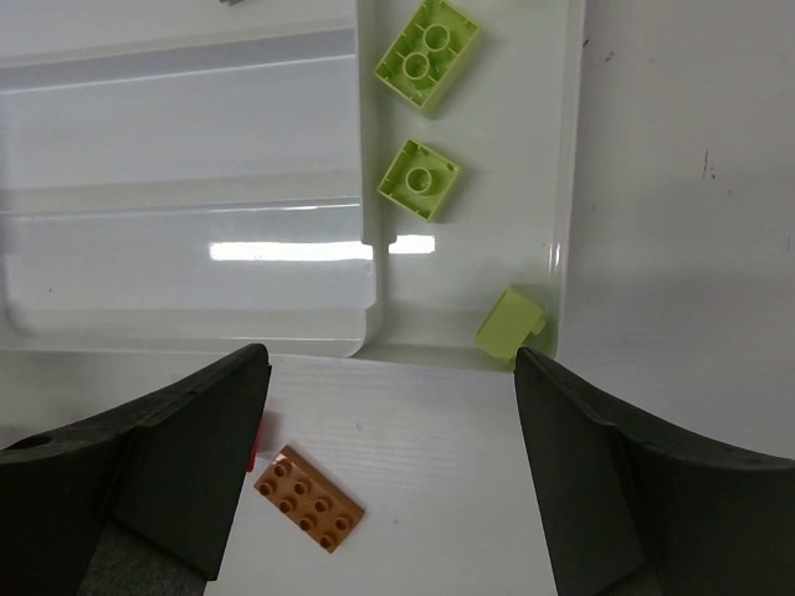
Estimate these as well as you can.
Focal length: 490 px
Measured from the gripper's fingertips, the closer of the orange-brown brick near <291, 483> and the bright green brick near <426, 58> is the bright green brick.
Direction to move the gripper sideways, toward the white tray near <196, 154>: left.
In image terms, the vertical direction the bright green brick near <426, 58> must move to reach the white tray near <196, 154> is down.
